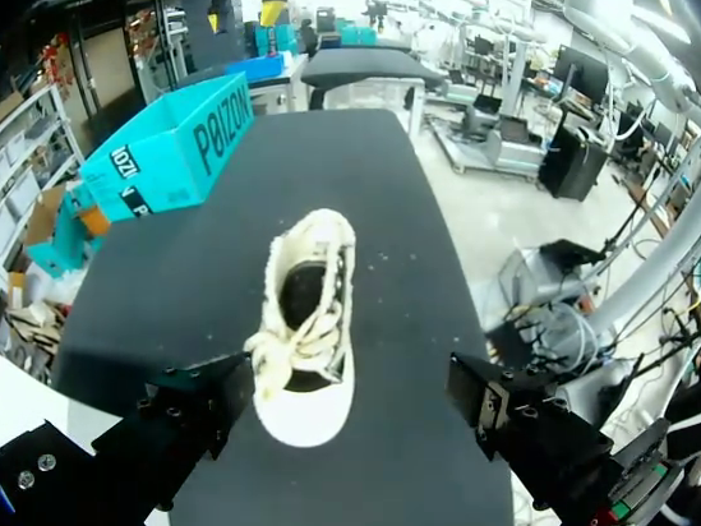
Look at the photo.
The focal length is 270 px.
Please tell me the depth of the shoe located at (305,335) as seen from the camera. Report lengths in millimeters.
205 mm
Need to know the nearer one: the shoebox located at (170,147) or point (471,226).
the shoebox located at (170,147)
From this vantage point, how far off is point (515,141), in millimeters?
1596 mm
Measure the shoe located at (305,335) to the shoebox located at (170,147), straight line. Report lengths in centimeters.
36.4 cm
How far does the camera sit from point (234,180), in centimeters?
46.5 cm
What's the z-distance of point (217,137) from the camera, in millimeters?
461 mm
